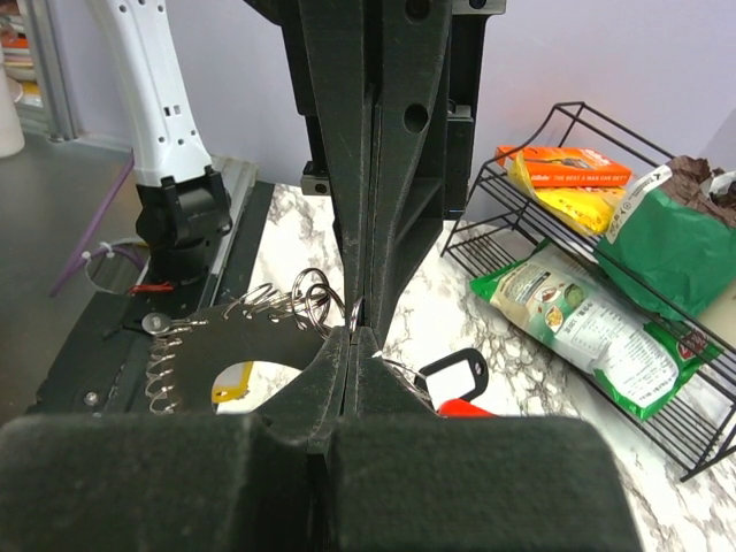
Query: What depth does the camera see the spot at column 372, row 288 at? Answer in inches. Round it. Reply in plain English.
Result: The range from the camera to the spot at column 372, row 288 is 6 inches.
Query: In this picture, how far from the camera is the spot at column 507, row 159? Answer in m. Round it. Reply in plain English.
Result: The camera is separated from the spot at column 507, row 159 by 0.67 meters.
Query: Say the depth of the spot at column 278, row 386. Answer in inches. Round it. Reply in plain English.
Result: The spot at column 278, row 386 has a depth from the camera of 19 inches.
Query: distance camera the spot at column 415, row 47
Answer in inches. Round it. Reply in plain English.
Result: Looking through the camera, the spot at column 415, row 47 is about 6 inches away.
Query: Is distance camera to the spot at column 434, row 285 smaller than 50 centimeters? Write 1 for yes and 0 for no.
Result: 0
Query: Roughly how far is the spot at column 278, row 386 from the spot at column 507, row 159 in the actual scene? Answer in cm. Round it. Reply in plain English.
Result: Going straight from the spot at column 278, row 386 to the spot at column 507, row 159 covers 46 centimeters.
